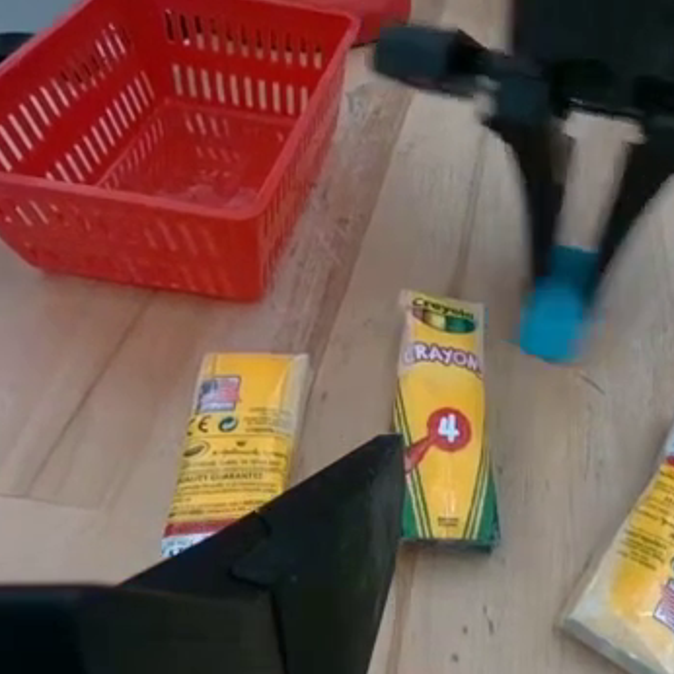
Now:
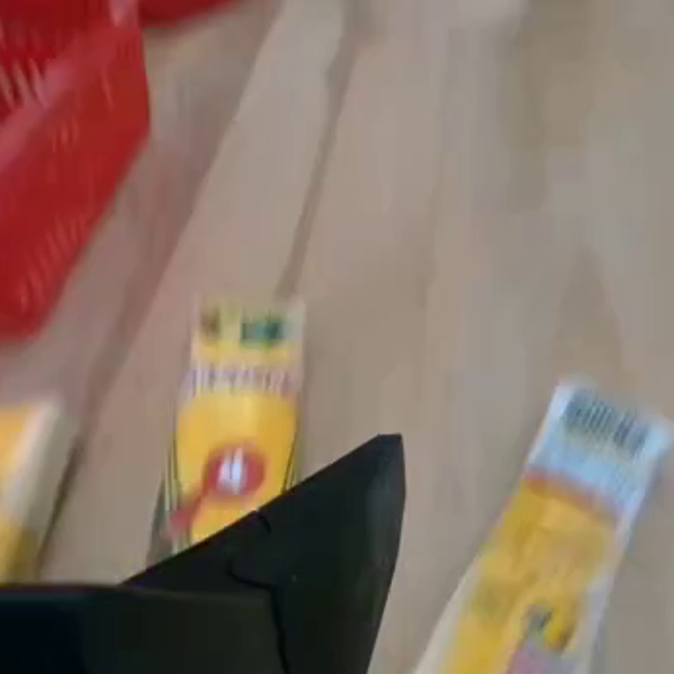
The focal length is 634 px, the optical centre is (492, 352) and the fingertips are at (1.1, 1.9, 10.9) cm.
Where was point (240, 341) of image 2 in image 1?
[445, 328]
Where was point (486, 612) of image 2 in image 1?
[639, 558]
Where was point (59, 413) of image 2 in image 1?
[307, 365]
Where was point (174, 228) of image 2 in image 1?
[359, 228]
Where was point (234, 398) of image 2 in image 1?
[444, 370]
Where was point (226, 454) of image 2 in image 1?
[442, 412]
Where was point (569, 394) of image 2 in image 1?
out of view
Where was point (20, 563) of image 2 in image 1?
[290, 476]
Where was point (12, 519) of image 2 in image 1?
[287, 440]
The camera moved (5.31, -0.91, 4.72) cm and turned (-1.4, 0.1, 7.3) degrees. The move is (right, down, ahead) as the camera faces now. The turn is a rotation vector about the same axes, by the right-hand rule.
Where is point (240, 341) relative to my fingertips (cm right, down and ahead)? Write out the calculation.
Same point in image 1: (445, 328)
Lens distortion: small
Corrected for the turn = (445, 328) rotated by (1.4, -0.1, -7.3) degrees = (440, 319)
Shift in x = 440 - 240 = 200 px
Pixels from centre = 440 - 492 = -52 px
Depth = (focal length * move right - pixels from centre * move ahead) / shift = (634 * 5.31 - (-52) * 4.72) / 200 = (3366.54 - (-245.44)) / 200 = 3611.98 / 200 = 18.1 cm
Right of the camera = (x - centre x) * depth / focal length = (240 - 492) * 18.1 / 634 = -7.2 cm
Down from the camera = (y - centre y) * depth / focal length = (341 - 352) * 18.1 / 634 = -0.3 cm
From the fingertips = (right, down, depth) - fingertips = (-7.2, -0.3, 18.1) - (1.1, 1.9, 10.9) = (-8.3, -2.2, 7.2) cm
Would closing now pinch that exact spot? no
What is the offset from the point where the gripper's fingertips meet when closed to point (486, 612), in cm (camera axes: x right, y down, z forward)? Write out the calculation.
Same point in image 1: (639, 558)
Lens distortion: small
Corrected for the turn = (639, 558) rotated by (1.4, -0.1, -7.3) degrees = (661, 521)
Shift in x = 661 - 486 = 175 px
Pixels from centre = 661 - 492 = 169 px
Depth = (focal length * move right - pixels from centre * move ahead) / shift = (634 * 5.31 - 169 * 4.72) / 175 = (3366.54 - 797.68) / 175 = 2568.86 / 175 = 14.7 cm
Right of the camera = (x - centre x) * depth / focal length = (486 - 492) * 14.7 / 634 = -0.1 cm
Down from the camera = (y - centre y) * depth / focal length = (612 - 352) * 14.7 / 634 = 6.0 cm
From the fingertips = (right, down, depth) - fingertips = (-0.1, 6.0, 14.7) - (1.1, 1.9, 10.9) = (-1.2, 4.1, 3.8) cm
Would closing now pinch that exact spot? no
